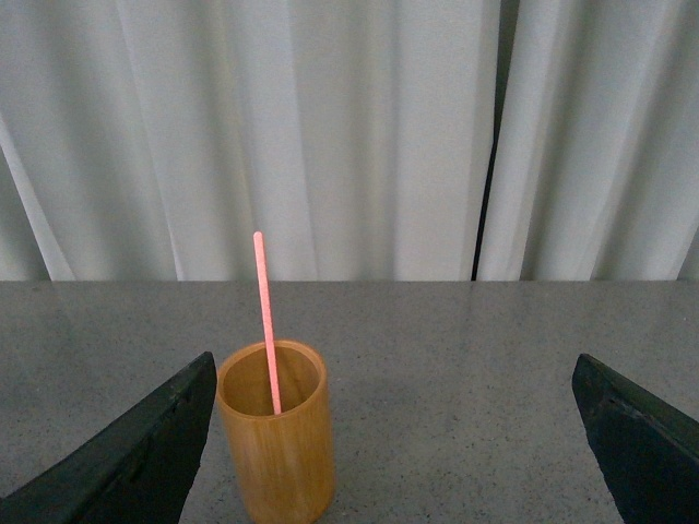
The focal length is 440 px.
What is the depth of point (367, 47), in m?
0.52
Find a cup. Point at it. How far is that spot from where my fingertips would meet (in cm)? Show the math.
Where the fingertips would meet: at (384, 365), depth ~ 10.0 cm
Cup: at (282, 452), depth ~ 28.5 cm
Forward = object depth - fingertip depth = 28.5 - 10.0 = 18.5 cm
Right of the fingertips ~ -5.2 cm
Down from the fingertips ~ 9.9 cm
Distance = sqrt(forward**2 + right**2 + down**2) = sqrt(18.5**2 + (-5.2)**2 + 9.9**2) = 21.6 cm
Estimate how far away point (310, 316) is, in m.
0.58
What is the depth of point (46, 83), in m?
0.53
